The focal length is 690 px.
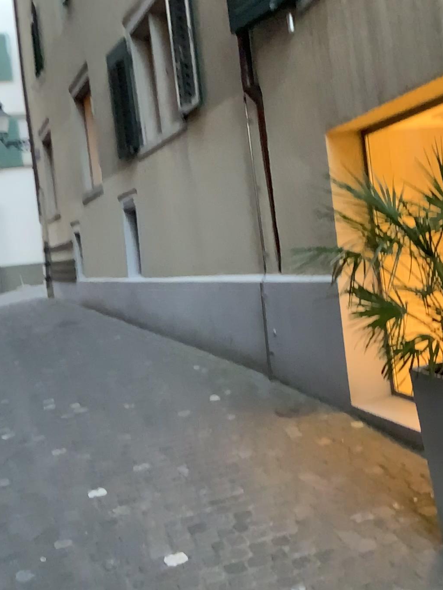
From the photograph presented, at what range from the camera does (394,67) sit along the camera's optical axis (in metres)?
3.51

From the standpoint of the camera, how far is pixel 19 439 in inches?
185

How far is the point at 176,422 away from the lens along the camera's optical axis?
184 inches

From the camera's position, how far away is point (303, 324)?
4870 millimetres

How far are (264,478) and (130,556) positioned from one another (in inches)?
35.0

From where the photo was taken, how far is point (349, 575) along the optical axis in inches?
103

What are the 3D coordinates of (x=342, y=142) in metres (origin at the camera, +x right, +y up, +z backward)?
(0.77, 0.97, -4.34)

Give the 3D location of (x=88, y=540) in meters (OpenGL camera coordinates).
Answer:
(-0.58, -1.07, -3.14)

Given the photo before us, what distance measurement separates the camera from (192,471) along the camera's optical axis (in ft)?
12.4

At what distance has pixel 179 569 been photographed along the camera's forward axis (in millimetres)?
2788

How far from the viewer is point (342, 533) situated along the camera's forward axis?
2.93 meters

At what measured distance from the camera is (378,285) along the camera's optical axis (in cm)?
261

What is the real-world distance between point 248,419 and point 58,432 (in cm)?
127

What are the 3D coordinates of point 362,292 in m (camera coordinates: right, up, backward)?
(0.54, 0.01, -2.67)
